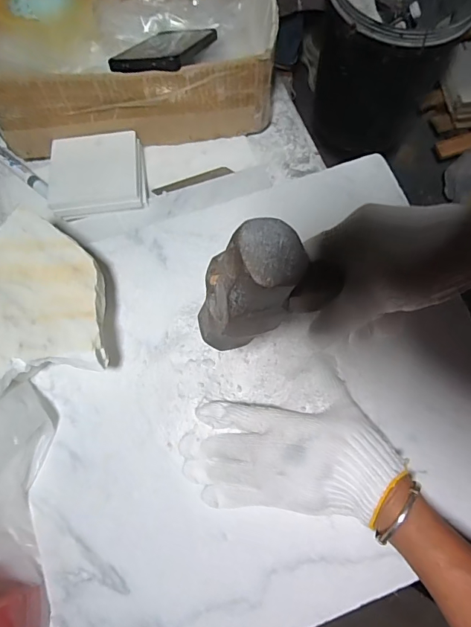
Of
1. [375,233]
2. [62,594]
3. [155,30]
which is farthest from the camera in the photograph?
[155,30]

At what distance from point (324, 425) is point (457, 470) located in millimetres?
144

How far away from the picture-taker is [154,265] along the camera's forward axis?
1.481 feet

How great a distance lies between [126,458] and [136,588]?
10.9cm

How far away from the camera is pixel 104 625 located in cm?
33.5

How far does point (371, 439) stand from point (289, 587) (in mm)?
146

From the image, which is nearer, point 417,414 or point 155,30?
point 417,414

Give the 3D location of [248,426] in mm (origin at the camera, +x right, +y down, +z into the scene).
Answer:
(12, 100, 357)

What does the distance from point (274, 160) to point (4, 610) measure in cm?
54.1

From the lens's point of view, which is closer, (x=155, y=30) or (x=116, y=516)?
(x=116, y=516)

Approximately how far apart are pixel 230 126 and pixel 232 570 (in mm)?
495

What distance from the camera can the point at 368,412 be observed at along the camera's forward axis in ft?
1.278

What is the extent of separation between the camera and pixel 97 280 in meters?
0.389

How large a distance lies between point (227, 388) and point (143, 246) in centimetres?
18.0

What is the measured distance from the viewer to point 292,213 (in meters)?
0.475

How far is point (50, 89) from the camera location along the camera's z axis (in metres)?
0.469

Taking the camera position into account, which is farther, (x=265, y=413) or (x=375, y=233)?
(x=265, y=413)

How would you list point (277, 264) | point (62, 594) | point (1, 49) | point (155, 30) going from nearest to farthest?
point (277, 264) → point (62, 594) → point (1, 49) → point (155, 30)

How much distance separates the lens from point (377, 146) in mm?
1181

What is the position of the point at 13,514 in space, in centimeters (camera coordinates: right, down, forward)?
(-19.4, 17.8, 36.5)

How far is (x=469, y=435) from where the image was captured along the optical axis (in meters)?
0.378

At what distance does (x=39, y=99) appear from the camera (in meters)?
0.480

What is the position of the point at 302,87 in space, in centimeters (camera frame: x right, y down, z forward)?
(26.0, -84.7, 163.9)
